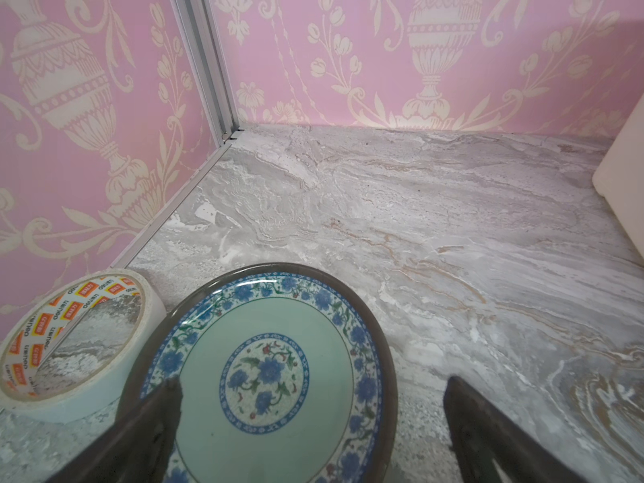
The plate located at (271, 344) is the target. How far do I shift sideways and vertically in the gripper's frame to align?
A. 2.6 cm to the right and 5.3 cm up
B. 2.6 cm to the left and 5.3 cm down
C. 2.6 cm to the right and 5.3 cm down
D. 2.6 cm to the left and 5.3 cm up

B.

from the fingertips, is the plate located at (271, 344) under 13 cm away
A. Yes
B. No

A.

